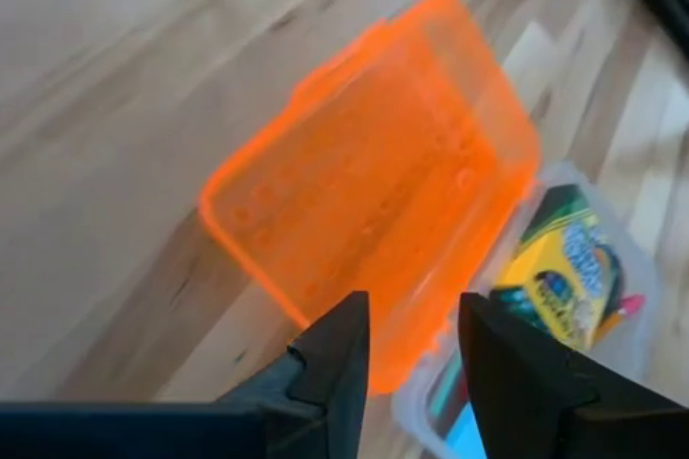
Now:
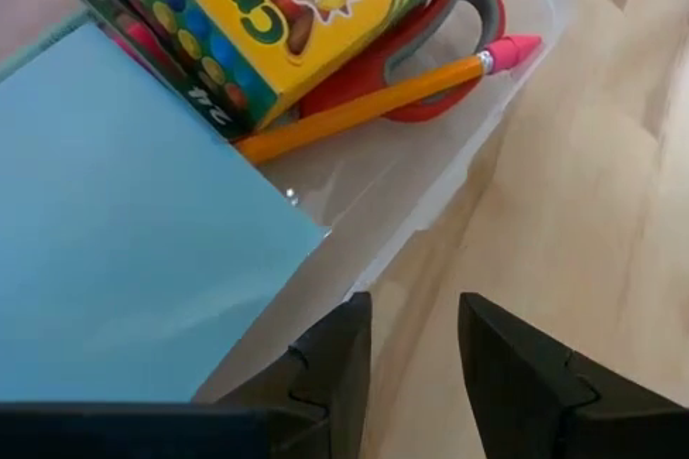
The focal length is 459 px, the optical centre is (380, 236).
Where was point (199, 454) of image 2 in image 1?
on the gripper
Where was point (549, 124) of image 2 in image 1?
hidden
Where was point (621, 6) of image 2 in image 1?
[596, 182]
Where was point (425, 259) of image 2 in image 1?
hidden
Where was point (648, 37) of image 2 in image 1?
[611, 203]
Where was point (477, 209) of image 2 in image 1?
hidden
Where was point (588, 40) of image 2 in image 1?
hidden
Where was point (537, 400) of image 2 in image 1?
on the gripper
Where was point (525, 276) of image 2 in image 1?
hidden
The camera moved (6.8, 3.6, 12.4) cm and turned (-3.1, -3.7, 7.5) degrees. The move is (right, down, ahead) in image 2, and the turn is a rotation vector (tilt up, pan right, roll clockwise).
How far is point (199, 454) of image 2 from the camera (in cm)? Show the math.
In image 1: it moves with the camera, so can't triangulate
Depth ~ 3.5 cm
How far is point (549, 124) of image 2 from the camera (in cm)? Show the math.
In image 1: hidden, so can't triangulate
Depth ~ 20.4 cm
